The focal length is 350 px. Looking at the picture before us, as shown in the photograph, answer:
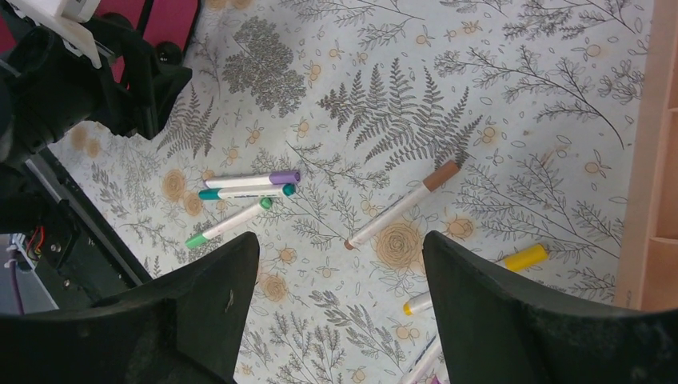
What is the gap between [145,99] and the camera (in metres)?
0.269

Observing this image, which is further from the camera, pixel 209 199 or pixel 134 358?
pixel 209 199

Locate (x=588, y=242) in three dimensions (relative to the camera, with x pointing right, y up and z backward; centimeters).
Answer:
(18.4, -3.5, -25.7)

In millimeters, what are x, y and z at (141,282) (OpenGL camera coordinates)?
(-261, -113, -446)

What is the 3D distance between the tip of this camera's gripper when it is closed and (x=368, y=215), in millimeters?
179

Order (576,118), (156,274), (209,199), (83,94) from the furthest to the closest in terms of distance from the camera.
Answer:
(156,274) → (209,199) → (576,118) → (83,94)

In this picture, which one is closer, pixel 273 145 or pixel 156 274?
pixel 273 145

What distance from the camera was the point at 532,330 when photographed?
6.4 centimetres

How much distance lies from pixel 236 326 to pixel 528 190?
247 mm

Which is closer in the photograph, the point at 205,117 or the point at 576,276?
the point at 576,276

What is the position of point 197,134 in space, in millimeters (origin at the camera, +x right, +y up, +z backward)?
(-176, 75, -419)

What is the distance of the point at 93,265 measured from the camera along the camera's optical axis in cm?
48.3

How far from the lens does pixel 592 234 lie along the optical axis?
0.840 ft

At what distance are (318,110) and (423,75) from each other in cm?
10.8

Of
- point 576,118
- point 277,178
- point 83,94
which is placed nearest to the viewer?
point 83,94

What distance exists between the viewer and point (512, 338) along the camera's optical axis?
0.235 ft

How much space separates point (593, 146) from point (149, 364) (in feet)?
1.004

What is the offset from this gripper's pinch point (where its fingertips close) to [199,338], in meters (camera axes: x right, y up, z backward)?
(-0.036, -0.018, 0.061)

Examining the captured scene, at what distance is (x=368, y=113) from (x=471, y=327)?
0.264 meters

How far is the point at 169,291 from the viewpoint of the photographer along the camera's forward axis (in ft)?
0.272

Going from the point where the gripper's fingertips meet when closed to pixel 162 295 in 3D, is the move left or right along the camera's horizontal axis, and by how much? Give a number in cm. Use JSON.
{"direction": "left", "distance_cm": 4.1}

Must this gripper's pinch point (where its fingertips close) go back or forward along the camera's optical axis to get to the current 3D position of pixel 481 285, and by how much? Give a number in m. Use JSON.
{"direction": "back", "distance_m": 0.062}

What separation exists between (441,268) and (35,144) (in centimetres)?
26.9

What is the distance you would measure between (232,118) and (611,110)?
358 millimetres

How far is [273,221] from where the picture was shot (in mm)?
369

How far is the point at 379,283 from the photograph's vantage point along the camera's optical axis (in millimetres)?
319

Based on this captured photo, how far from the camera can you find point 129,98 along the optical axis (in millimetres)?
269
